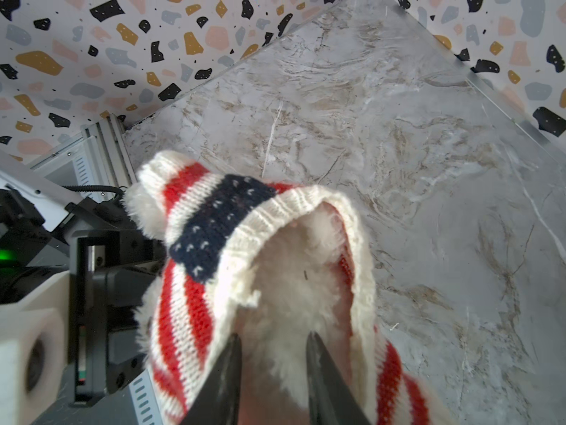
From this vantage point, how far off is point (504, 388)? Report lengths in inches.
Roughly 14.1 in.
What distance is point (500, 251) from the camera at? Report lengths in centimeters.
Roughly 40.7 cm.
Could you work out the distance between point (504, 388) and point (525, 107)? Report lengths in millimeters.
Roughly 469 mm.
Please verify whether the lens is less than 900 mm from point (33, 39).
Yep.
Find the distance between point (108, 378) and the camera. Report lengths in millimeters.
Roughly 140 mm.
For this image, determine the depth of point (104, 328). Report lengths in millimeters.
Roughly 141 mm.
